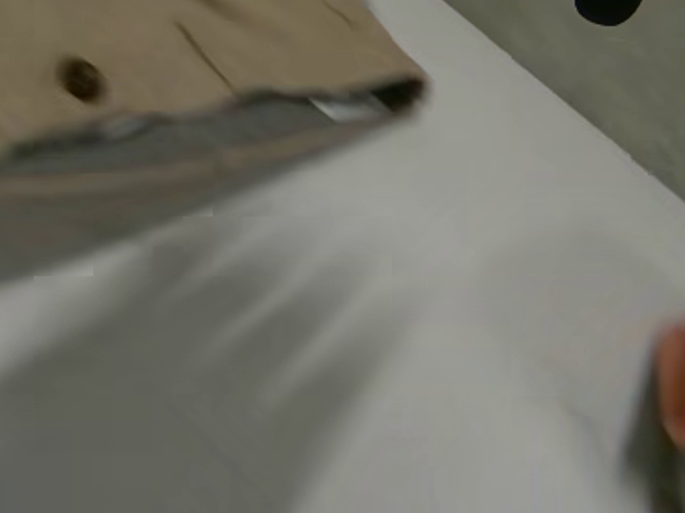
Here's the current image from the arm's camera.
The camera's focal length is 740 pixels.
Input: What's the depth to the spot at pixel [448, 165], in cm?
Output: The spot at pixel [448, 165] sits 43.8 cm from the camera.
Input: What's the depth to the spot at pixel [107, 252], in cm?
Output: The spot at pixel [107, 252] sits 24.7 cm from the camera.
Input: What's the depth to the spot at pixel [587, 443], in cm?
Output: The spot at pixel [587, 443] sits 32.6 cm from the camera.
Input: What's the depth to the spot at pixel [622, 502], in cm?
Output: The spot at pixel [622, 502] sits 31.2 cm from the camera.
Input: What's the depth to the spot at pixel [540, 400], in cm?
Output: The spot at pixel [540, 400] sits 32.8 cm from the camera.
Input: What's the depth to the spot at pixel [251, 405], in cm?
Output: The spot at pixel [251, 405] sits 23.8 cm from the camera.
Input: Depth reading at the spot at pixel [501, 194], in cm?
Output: The picture puts the spot at pixel [501, 194] at a depth of 44.8 cm.
